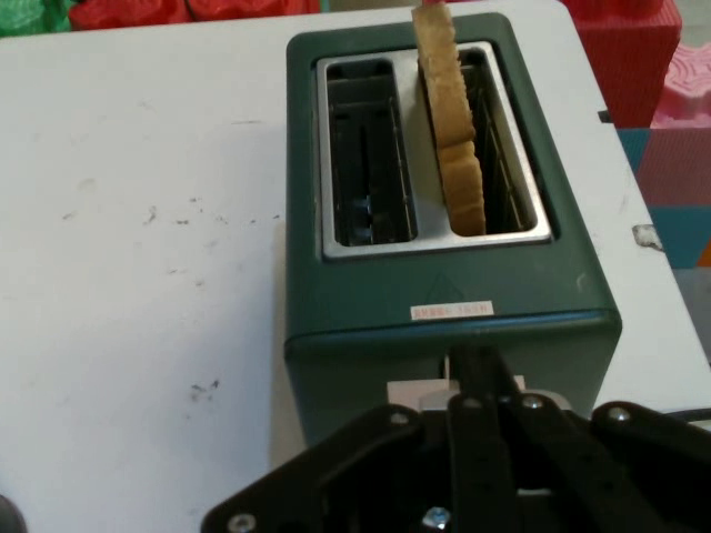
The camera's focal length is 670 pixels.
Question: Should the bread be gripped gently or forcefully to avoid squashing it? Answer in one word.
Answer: Gently

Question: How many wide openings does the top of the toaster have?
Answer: The top of the toaster has two wide openings.

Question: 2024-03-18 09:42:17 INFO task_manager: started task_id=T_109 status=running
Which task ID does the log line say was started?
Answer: The log line says task T_109 was started.

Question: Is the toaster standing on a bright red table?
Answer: No, the toaster is standing on a white surface.

Question: quick q: point (x=691, y=289) under 20 inches from the cam? Write 1 for yes and 0 for no.
Answer: 0

Question: Of the slice at (x=450, y=121) and point (x=189, y=506), which is a longer way from the camera? Answer in a sentence.
Answer: Given the slice at (x=450, y=121) and point (x=189, y=506), the farther one from the lens is point (x=189, y=506).

Question: From the camera, how far is point (x=384, y=379)? Answer in a sentence.
Answer: Along the camera's viewing axis, point (x=384, y=379) is 9.7 inches out.

